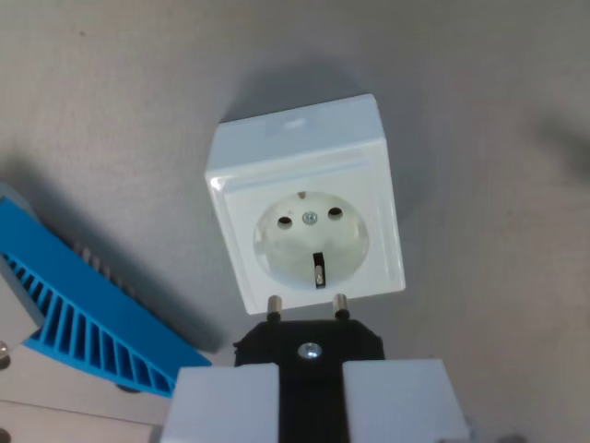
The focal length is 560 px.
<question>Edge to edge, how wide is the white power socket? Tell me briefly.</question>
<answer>Around 5.9 centimetres, I'd say.</answer>
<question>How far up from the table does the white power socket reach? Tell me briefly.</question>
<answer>Its top is 5.1 centimetres up.</answer>
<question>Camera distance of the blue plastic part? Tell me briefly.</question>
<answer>23.5 centimetres.</answer>
